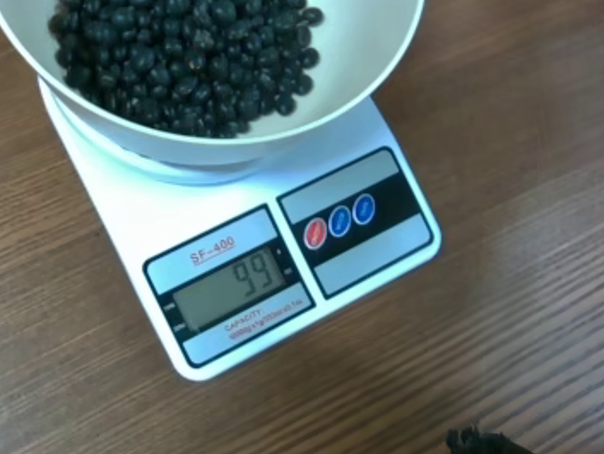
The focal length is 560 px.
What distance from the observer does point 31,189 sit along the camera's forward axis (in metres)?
0.26

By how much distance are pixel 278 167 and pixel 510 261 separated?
14.3 cm

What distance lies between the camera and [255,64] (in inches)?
10.19

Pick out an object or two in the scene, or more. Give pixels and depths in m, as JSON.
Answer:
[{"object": "display", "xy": [231, 281], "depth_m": 0.260}]

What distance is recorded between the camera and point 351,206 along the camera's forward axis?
0.28 m

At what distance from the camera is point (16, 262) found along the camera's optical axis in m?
0.25

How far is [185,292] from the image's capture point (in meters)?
0.25

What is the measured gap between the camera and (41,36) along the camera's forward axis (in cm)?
22.5

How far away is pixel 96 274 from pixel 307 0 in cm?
17.0

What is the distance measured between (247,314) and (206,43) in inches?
4.85

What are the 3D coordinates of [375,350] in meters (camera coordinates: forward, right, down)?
(0.291, 0.037, 0.063)

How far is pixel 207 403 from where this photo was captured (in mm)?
261

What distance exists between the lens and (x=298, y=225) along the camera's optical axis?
27.4 centimetres

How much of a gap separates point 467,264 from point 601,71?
15.8 cm

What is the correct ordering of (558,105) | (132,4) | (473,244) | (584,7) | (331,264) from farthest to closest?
(584,7) → (558,105) → (473,244) → (331,264) → (132,4)

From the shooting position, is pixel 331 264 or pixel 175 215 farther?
pixel 331 264

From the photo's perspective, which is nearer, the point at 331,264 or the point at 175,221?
the point at 175,221

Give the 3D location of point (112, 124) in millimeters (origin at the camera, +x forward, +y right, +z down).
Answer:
(180, -63, -34)
